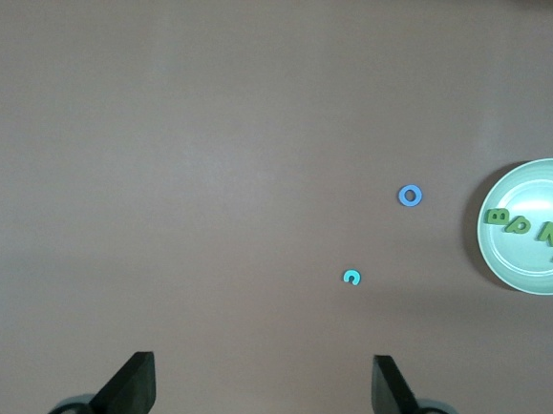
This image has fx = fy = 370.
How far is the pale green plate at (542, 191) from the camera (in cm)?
54.4
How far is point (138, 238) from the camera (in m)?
0.617
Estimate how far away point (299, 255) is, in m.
0.594
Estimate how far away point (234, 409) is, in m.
0.627
